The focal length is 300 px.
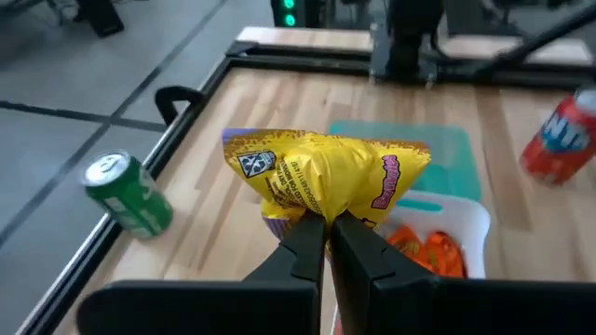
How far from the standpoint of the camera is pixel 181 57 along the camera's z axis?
2.484 meters

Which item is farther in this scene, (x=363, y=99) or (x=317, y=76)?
(x=317, y=76)

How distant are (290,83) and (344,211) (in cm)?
55.9

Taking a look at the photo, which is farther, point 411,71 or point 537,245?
point 411,71

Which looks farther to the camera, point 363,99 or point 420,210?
point 363,99

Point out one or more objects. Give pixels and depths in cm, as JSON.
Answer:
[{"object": "green can", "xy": [130, 194], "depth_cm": 34.5}, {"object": "yellow candy packet", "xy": [320, 177], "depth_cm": 9.6}]

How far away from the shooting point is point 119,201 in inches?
13.45

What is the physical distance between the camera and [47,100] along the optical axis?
87.89 inches

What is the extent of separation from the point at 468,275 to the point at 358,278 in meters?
0.320

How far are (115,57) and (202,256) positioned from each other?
2.854 metres

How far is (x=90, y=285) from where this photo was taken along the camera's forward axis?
378 millimetres

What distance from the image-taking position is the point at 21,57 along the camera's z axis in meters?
2.694

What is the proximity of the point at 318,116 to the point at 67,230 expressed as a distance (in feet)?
5.008

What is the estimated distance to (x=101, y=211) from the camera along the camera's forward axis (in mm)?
1514

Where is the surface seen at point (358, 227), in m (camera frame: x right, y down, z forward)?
(0.017, 0.017, 0.087)

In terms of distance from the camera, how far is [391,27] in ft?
1.752

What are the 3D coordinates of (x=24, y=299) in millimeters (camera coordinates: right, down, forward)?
(-1142, 536, 1242)

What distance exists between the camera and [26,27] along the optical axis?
10.125 feet
